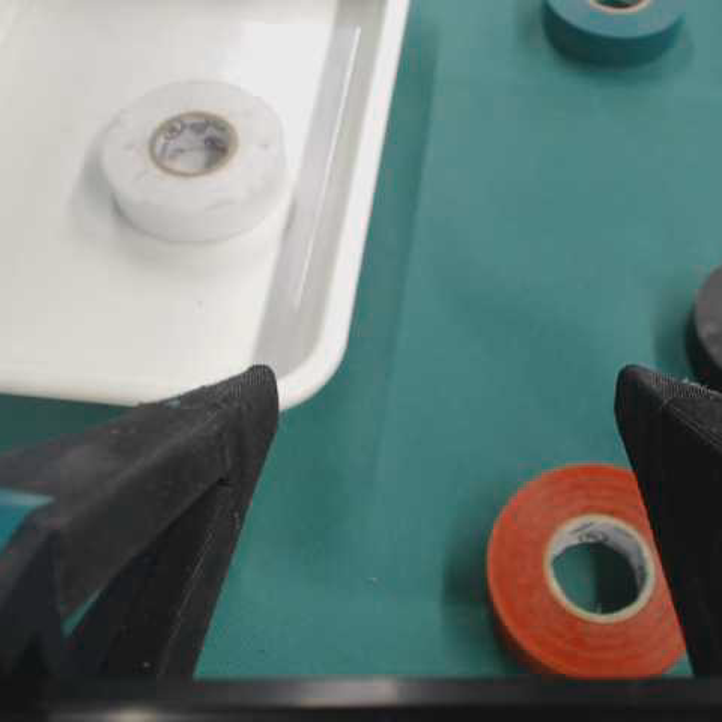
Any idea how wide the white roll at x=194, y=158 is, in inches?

2.9 inches.

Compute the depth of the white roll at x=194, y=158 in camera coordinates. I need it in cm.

41.9 centimetres.

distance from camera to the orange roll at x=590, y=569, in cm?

33.1 centimetres.

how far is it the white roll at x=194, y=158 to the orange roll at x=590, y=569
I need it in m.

0.242 metres.

